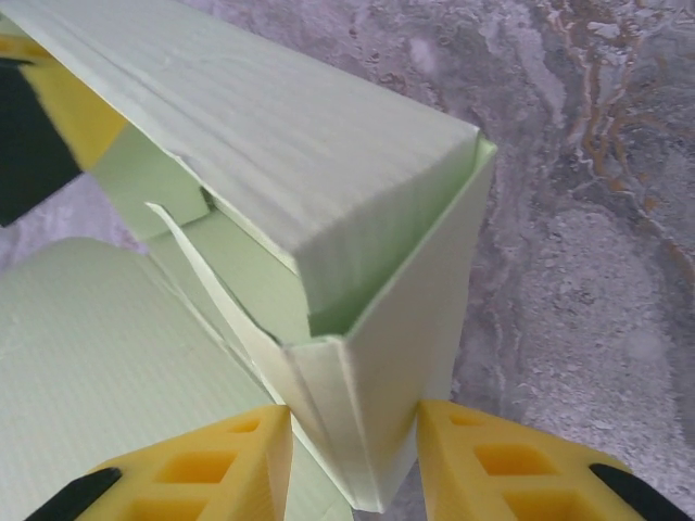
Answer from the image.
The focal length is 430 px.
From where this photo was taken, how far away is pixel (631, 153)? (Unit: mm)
Pixel (631, 153) sits about 188 mm away.

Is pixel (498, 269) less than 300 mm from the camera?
yes

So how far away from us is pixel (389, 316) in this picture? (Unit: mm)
64 mm.

